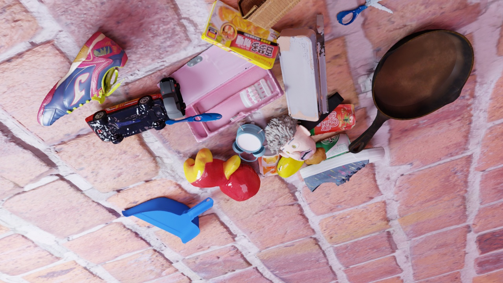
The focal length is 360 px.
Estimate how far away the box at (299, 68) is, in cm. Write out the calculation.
Edge pixels: (299, 28), (305, 120)
Physical size ≈ 19.4 cm
Size in pixels = √((305 - 299)² + (120 - 28)²) = 92 px
Distance = focal length × physical size / size in pixels = 360 × 19.4 / 92 = 75.9 cm
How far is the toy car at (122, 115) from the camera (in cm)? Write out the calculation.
Edge pixels: (91, 129), (164, 106)
Physical size ≈ 17.4 cm
Size in pixels = √((164 - 91)² + (129 - 106)²) = 77 px
Distance = focal length × physical size / size in pixels = 360 × 17.4 / 77 = 81.4 cm
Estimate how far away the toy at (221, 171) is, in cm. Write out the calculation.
Edge pixels: (184, 161), (259, 187)
Physical size ≈ 21.3 cm
Size in pixels = √((259 - 184)² + (187 - 161)²) = 79 px
Distance = focal length × physical size / size in pixels = 360 × 21.3 / 79 = 97.1 cm
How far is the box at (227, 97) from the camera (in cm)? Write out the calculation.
Edge pixels: (188, 126), (274, 75)
Physical size ≈ 22.1 cm
Size in pixels = √((274 - 188)² + (126 - 75)²) = 100 px
Distance = focal length × physical size / size in pixels = 360 × 22.1 / 100 = 79.6 cm
